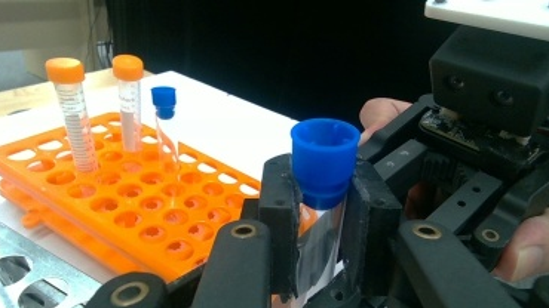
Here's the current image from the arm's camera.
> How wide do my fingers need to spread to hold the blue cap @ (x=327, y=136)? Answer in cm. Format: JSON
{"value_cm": 1.7}
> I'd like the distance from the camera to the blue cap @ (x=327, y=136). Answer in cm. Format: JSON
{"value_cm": 9.3}
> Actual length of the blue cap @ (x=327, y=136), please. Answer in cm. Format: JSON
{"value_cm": 2.6}
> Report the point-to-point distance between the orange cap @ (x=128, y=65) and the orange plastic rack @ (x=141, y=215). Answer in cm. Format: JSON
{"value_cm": 11.0}
